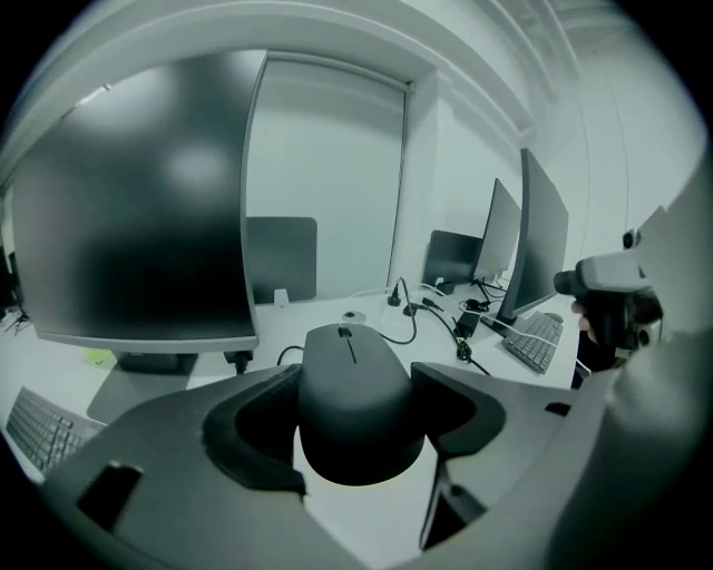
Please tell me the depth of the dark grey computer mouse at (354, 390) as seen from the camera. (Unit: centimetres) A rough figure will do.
7 centimetres from the camera.

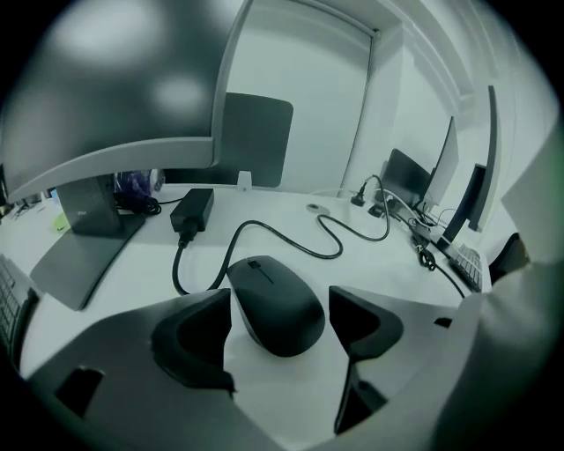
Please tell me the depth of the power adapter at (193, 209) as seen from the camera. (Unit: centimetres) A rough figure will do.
19 centimetres from the camera.

